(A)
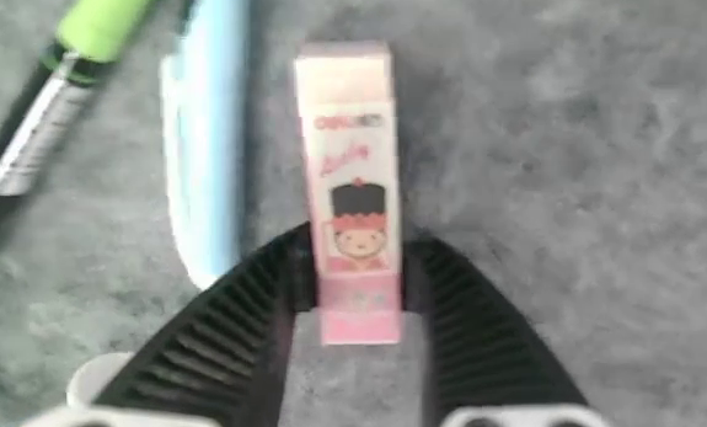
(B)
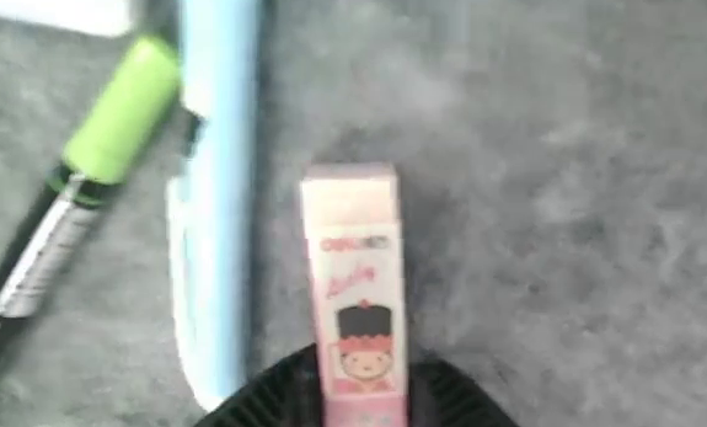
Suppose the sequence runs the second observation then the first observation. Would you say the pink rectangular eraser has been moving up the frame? Yes.
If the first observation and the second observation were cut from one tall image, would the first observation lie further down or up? Down.
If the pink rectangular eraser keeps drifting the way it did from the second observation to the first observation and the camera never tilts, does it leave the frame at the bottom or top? Top.
